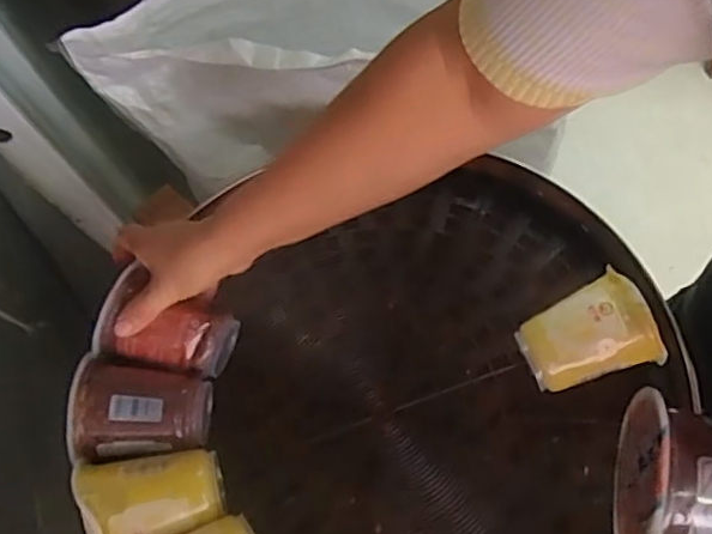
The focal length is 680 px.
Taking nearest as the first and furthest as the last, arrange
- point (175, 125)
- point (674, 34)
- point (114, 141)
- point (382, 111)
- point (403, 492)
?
point (674, 34), point (382, 111), point (403, 492), point (175, 125), point (114, 141)

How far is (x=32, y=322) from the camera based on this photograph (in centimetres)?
79.5

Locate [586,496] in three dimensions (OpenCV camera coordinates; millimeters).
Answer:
(186, 185, 535)

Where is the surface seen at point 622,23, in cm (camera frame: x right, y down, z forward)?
(10.8, -9.8, 27.1)

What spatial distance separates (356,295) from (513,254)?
0.495ft

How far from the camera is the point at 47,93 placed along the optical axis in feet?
2.62

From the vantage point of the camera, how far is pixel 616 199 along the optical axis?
149.7 cm

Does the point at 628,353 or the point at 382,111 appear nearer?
the point at 382,111

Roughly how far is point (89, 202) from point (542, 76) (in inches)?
30.32

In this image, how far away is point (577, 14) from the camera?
0.28 m

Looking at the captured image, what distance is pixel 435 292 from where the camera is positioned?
62.4 cm

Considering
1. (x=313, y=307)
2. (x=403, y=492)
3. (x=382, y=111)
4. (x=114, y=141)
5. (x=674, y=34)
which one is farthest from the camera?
(x=114, y=141)

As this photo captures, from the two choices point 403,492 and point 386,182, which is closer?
point 386,182

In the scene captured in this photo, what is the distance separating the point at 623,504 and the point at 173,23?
59.4 centimetres

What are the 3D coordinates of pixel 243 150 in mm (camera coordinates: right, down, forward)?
(-127, -133, 795)

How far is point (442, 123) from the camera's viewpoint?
1.286ft

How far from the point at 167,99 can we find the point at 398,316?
1.031ft

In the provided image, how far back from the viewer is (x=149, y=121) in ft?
2.30

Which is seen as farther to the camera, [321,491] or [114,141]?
[114,141]

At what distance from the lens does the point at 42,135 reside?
82.8cm

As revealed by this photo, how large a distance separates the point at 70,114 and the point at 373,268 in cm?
44.7

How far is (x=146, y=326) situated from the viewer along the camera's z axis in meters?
0.56

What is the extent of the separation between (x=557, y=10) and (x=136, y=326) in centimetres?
40.5
